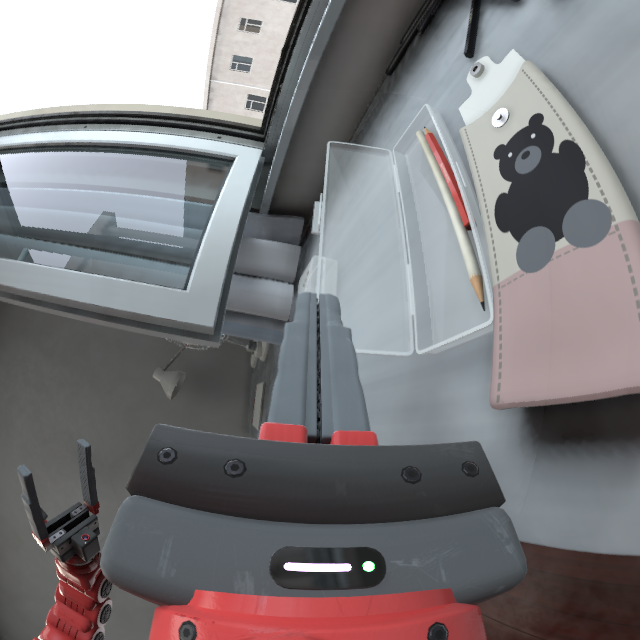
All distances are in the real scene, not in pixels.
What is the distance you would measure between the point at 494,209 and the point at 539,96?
0.07 m

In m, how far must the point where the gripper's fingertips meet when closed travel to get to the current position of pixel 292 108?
0.35

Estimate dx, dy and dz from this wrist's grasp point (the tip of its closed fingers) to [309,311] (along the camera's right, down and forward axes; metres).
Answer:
(-0.003, 0.004, -0.026)

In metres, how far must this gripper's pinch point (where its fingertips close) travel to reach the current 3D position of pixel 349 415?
0.09

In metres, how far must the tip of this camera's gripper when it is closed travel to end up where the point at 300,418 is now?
0.10

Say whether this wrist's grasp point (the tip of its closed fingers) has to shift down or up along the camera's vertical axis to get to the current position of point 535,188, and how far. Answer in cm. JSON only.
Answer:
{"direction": "up", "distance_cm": 4.4}

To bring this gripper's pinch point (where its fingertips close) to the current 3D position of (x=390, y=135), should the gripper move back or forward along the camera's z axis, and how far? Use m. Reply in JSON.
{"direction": "forward", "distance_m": 0.109}

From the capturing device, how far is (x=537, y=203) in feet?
0.28

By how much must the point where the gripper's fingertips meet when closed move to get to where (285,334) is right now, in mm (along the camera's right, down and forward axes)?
(-12, 14, -47)

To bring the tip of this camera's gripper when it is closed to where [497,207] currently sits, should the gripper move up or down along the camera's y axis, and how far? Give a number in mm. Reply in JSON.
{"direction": "up", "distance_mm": 43}

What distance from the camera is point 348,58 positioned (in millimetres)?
290

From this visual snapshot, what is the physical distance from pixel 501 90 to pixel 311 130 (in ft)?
1.21

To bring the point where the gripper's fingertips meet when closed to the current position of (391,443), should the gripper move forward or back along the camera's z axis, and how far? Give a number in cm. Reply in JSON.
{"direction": "forward", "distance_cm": 2.3}

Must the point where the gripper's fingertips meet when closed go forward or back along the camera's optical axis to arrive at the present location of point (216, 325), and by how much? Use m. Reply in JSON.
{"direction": "forward", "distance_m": 0.243}

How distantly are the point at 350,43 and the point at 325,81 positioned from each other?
7.3cm

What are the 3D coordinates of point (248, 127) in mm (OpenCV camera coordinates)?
(-179, -481, 610)

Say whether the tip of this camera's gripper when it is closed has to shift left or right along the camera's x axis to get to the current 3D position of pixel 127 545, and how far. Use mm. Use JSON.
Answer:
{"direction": "left", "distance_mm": 31}

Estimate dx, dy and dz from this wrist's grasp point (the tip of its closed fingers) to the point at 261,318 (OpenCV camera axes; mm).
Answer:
(-125, 5, 460)

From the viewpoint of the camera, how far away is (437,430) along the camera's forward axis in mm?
150

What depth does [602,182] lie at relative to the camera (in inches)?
2.27
